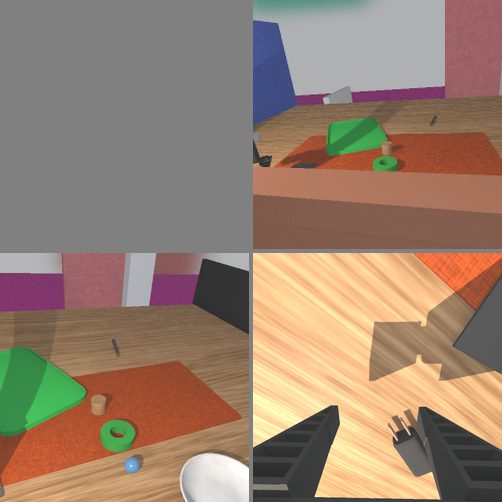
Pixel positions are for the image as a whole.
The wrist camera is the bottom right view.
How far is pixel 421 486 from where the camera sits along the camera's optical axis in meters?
0.171

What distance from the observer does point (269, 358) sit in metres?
0.115

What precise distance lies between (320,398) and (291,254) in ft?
0.344

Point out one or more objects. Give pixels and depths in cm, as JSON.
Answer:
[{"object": "plug", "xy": [411, 449], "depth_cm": 12.7}]

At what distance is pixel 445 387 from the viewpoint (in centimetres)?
12.5

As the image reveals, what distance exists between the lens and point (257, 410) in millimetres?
132

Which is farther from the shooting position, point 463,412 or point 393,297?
point 463,412

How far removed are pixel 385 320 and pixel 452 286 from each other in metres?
0.050

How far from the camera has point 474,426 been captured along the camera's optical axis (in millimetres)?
140

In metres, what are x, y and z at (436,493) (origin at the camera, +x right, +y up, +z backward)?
(0.072, -0.143, -0.176)

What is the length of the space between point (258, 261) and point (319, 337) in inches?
2.30

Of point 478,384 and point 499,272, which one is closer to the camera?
point 499,272

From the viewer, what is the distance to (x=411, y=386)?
0.125m

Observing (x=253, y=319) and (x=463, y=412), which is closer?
(x=253, y=319)

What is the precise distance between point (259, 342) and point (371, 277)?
0.320 ft

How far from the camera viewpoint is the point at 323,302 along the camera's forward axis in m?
0.101

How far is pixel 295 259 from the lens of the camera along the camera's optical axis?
0.093 meters

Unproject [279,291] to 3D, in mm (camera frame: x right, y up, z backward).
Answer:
(-68, 60, -99)
